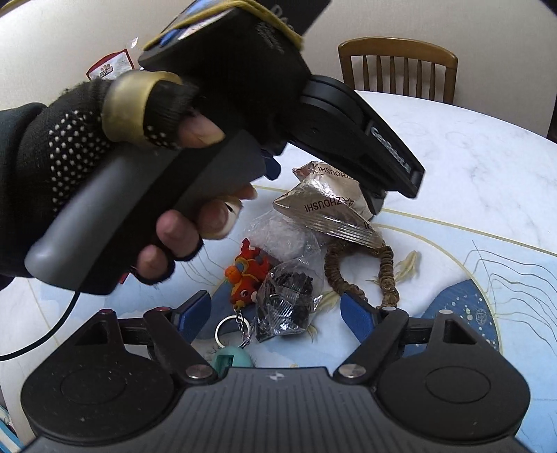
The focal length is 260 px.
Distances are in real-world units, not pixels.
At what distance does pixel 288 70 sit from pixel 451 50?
107.6 centimetres

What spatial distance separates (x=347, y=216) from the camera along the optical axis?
0.653 feet

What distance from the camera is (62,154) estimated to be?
0.213 feet

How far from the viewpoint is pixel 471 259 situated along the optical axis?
0.178 meters

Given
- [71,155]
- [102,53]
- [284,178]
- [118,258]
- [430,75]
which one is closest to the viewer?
[71,155]

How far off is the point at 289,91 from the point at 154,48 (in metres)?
0.071

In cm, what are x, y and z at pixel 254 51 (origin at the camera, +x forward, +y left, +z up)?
(7.6, 0.8, 6.5)

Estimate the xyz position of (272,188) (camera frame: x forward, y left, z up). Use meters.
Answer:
(0.290, 0.005, 0.050)

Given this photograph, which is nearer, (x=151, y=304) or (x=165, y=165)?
(x=165, y=165)

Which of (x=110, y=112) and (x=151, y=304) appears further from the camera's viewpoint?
(x=151, y=304)

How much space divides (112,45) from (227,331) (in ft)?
3.345

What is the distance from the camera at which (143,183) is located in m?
0.089

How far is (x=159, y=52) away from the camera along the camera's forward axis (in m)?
0.083

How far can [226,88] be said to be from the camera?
0.096m

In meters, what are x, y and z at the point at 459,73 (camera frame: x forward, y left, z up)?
(0.695, -0.724, 0.633)

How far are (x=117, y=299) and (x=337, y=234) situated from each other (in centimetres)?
23.2

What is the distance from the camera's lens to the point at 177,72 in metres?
0.093

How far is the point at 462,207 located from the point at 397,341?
0.703 feet

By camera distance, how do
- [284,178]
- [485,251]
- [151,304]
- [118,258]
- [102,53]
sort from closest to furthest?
[118,258] < [485,251] < [151,304] < [284,178] < [102,53]

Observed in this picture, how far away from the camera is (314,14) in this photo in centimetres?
8.7

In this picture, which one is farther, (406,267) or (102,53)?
(102,53)

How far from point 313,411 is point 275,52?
110 millimetres

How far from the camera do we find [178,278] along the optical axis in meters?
0.237
